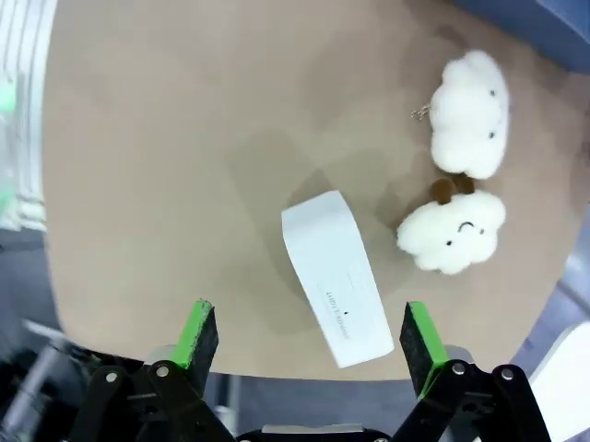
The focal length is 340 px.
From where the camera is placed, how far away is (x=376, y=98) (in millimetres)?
237

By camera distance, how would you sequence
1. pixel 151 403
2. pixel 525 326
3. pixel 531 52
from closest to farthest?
pixel 151 403
pixel 531 52
pixel 525 326

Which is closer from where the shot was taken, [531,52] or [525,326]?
[531,52]

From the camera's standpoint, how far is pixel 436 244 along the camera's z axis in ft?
0.745

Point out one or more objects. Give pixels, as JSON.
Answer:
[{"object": "digital clock", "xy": [336, 290]}]

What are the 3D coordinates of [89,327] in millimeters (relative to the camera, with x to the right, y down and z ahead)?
(-221, 106, 316)

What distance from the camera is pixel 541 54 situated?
20.5cm

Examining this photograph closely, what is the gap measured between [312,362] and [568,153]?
0.326 m

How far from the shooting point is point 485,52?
0.691 feet

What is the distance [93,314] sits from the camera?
311 millimetres

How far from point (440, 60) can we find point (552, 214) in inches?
7.12

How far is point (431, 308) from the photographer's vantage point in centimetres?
28.6

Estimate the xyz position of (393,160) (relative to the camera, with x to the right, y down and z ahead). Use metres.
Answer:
(0.081, -0.055, 0.250)

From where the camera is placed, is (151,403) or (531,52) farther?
(531,52)

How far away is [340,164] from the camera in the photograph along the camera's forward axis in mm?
255

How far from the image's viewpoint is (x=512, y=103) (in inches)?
8.88

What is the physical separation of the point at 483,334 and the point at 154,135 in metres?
0.362

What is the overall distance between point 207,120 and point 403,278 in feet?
0.686
